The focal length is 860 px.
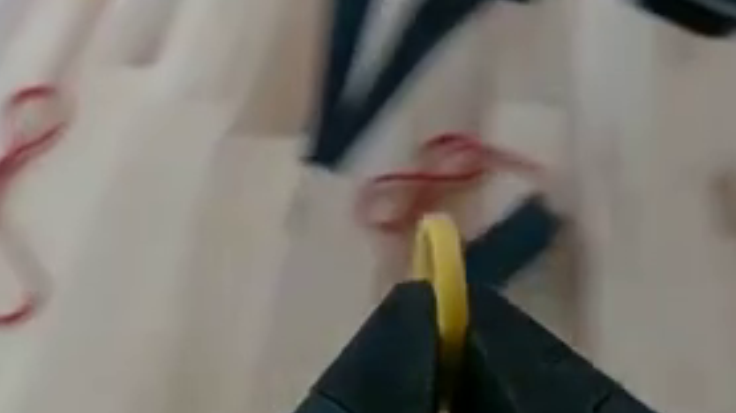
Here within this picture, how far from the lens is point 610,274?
1.171 ft

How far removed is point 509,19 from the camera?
46.3 centimetres

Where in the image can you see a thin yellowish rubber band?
(438,258)

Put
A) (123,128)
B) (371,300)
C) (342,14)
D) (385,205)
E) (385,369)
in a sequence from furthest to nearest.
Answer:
(123,128) → (385,205) → (371,300) → (342,14) → (385,369)

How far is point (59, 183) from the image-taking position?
1.332 ft

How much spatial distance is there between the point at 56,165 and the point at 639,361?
0.915 ft

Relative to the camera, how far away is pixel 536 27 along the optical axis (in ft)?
1.499

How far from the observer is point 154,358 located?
0.345m

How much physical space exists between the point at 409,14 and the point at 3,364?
0.781 ft

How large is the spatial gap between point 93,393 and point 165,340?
34 millimetres

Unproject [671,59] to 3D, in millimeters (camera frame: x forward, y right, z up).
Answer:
(435, 155, 75)

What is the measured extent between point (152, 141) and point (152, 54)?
6.6 cm

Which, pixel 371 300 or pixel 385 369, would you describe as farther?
pixel 371 300

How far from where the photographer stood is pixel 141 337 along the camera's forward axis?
35.1 centimetres

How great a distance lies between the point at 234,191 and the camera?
398 mm

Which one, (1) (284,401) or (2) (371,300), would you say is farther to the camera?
(2) (371,300)

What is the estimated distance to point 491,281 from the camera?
347 mm

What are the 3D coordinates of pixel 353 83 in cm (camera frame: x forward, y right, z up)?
(20.9, -0.4, 3.0)
